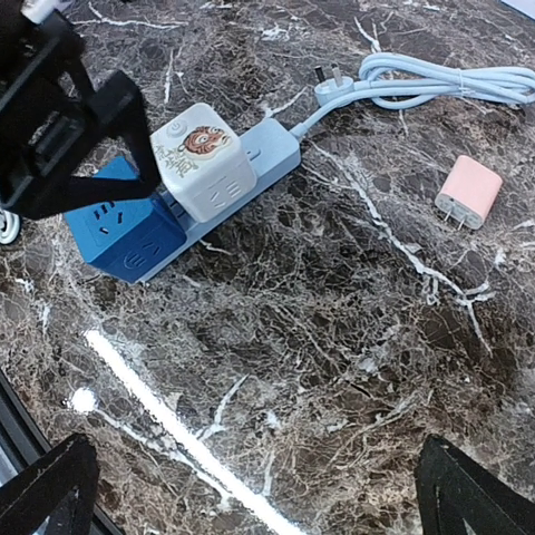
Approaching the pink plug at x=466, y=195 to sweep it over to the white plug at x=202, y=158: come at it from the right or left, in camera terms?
Right
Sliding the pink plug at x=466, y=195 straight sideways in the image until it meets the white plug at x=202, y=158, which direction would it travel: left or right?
Left
